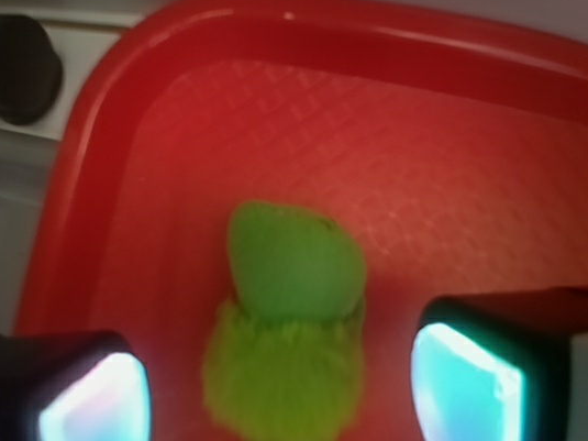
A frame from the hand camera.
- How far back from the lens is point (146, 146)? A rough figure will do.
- About 123 mm.
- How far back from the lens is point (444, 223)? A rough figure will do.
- About 116 mm.
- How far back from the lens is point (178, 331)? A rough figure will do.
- About 120 mm.
